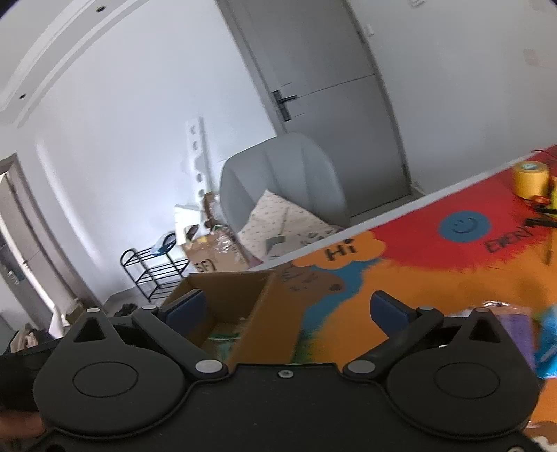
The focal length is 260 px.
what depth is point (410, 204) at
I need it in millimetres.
Approximately 482 mm
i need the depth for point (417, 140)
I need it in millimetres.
Approximately 1490 mm
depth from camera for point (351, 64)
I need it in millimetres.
Approximately 1526 mm
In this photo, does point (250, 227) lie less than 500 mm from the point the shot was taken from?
No
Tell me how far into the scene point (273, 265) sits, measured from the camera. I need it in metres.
Approximately 0.494 m
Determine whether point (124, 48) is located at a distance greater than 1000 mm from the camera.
Yes
